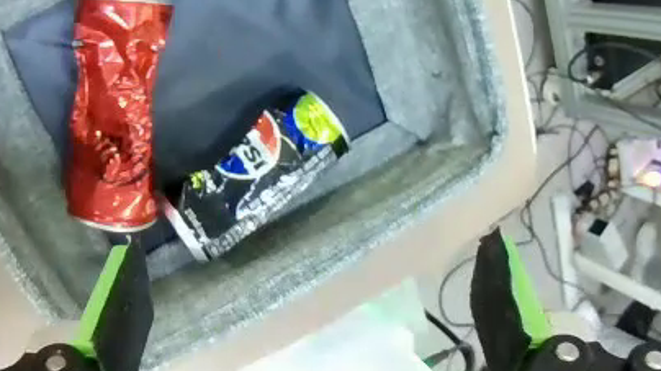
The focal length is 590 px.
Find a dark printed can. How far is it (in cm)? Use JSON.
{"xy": [257, 174], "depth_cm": 33.3}
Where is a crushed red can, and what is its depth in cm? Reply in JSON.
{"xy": [116, 131], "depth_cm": 29.3}
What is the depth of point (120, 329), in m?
0.118
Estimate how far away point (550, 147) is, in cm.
173.5
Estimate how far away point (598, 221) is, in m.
1.794
